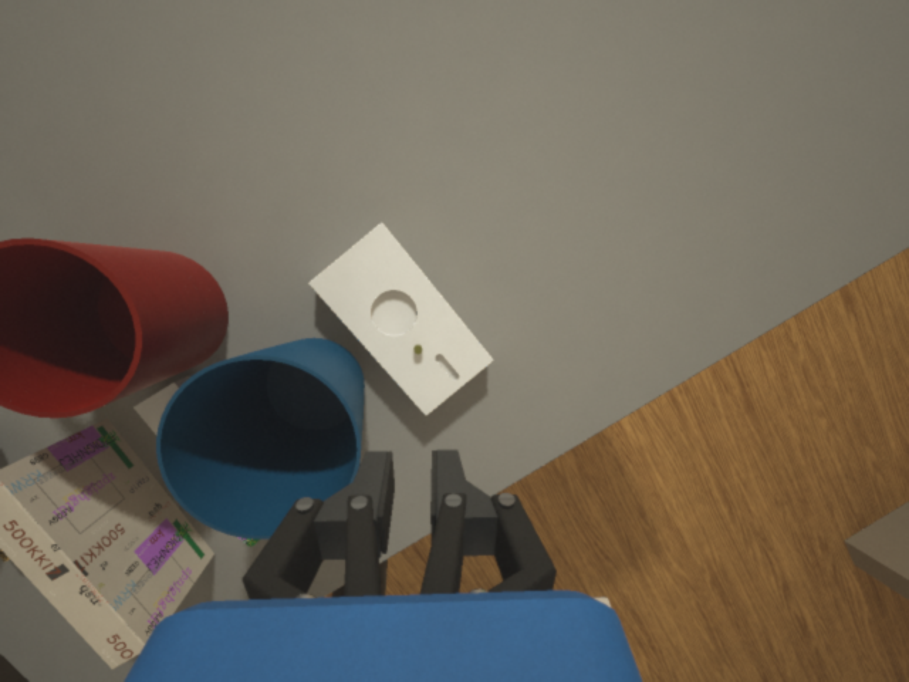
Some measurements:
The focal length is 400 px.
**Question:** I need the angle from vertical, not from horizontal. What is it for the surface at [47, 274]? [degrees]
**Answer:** 0 degrees

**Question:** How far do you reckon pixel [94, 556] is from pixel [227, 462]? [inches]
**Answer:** 4.0 inches

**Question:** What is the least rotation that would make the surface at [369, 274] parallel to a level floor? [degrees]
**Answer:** 0 degrees

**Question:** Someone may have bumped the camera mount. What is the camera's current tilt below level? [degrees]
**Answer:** 79 degrees

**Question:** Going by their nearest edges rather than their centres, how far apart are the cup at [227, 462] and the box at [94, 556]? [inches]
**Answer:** 3.9 inches

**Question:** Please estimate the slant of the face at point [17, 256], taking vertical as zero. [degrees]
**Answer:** 0 degrees

